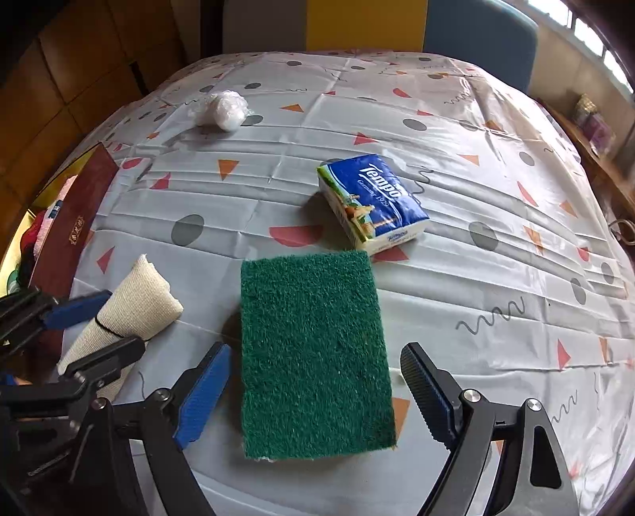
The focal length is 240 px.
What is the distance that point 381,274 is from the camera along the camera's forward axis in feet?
0.513

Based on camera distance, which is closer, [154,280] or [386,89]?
[154,280]

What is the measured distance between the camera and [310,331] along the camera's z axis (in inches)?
4.37

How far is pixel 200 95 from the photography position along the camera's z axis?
12.76 inches

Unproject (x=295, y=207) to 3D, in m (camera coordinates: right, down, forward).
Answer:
(-0.015, -0.053, 0.181)

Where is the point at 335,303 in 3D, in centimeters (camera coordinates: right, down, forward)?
(0.9, 1.3, 11.7)

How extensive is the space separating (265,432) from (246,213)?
0.151 meters

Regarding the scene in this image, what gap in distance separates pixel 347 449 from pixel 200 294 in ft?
0.422

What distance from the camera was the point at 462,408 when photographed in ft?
0.207

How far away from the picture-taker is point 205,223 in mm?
177

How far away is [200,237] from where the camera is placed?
0.561ft

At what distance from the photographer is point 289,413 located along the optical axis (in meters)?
0.094

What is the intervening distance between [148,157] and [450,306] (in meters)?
0.368

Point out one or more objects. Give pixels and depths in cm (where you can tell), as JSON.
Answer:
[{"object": "green-topped sponge", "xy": [314, 353], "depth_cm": 10.6}, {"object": "dark-red box", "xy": [76, 222]}, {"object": "Tempo tissue pack", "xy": [373, 203], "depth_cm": 15.0}, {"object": "plastic-wrapped white ball", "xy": [224, 109], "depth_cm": 21.0}, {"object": "bench", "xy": [496, 286], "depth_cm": 14.7}]

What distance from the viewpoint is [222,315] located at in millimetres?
145

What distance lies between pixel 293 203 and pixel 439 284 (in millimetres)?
123

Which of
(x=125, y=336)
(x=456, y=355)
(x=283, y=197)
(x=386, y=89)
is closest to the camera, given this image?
(x=125, y=336)

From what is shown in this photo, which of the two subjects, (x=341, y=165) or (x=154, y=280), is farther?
(x=341, y=165)
